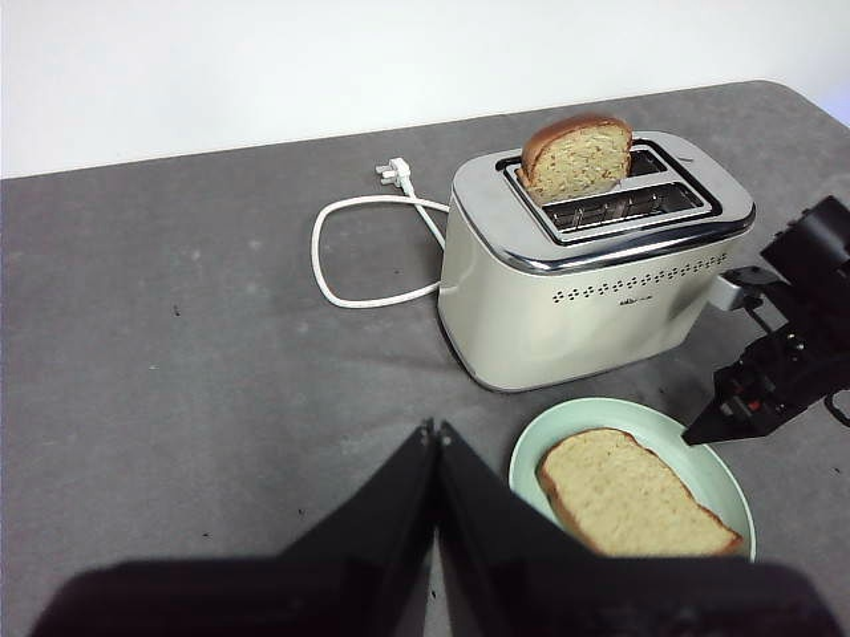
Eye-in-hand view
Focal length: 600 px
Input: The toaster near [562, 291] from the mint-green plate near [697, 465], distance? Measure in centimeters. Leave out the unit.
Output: 20.2
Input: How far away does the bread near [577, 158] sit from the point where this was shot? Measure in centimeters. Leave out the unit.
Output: 51.2
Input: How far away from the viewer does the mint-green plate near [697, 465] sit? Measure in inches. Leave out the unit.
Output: 20.5
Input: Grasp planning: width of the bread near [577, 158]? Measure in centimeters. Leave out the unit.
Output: 6.6
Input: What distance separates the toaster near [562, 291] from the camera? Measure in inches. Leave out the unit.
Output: 18.3
